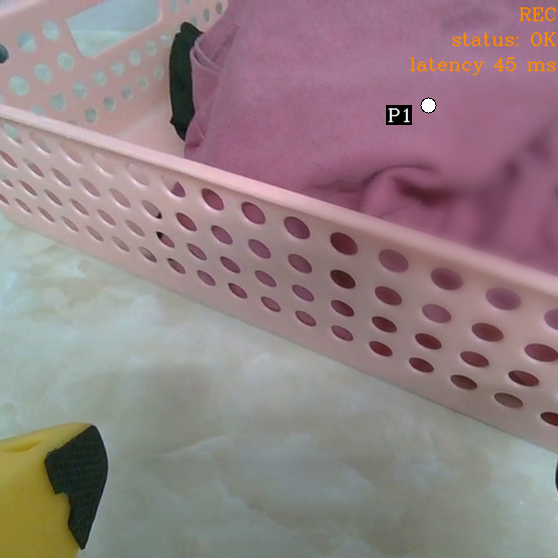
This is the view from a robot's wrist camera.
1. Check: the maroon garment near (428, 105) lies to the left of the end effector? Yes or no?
No
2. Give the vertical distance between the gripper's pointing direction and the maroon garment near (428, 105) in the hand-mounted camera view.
Up 6.1 centimeters
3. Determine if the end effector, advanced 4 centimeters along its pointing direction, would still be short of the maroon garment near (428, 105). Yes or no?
Yes
